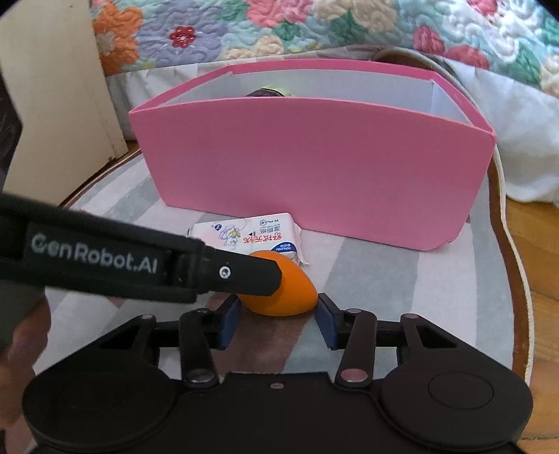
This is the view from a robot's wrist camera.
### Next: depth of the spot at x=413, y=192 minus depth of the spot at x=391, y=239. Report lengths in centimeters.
My estimate is -3.7 cm.

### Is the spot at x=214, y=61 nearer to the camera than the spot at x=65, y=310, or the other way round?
Should be the spot at x=65, y=310.

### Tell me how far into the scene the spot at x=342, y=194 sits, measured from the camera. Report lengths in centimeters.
Looks like 17.6 cm.

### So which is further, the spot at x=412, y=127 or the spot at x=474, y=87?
Probably the spot at x=474, y=87.

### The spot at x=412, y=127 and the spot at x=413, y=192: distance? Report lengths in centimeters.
~4.6 cm

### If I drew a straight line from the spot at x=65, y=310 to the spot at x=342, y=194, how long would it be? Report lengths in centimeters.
Somewhere around 25.3 cm.

